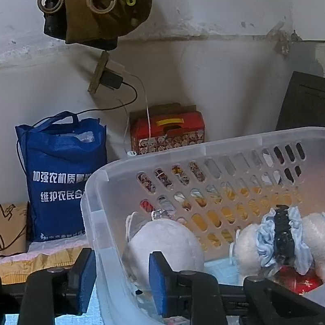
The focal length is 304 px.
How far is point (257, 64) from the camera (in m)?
1.069
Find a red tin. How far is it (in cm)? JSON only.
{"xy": [167, 131], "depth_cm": 102.2}
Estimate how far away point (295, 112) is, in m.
1.086
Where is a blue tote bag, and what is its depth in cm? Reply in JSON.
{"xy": [61, 178], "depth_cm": 86.1}
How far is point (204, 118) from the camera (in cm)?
110.1
